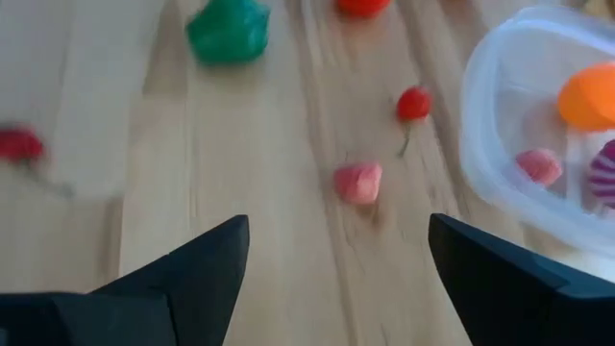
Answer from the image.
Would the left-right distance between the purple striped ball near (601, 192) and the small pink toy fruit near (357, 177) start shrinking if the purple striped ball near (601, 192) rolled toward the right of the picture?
no
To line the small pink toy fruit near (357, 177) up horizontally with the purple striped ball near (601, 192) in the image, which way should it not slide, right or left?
left
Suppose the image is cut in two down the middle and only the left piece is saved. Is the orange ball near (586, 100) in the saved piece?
no
